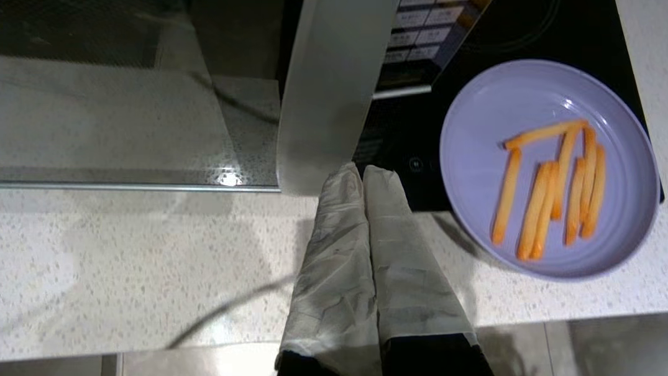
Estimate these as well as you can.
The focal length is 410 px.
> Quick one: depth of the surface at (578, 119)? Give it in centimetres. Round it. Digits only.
38
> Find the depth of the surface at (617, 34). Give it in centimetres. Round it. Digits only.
43
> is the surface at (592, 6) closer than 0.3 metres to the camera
No
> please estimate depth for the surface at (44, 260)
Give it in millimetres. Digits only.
312
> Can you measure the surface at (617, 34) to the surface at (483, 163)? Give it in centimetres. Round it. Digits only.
22
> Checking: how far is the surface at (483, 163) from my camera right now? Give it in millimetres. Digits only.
361
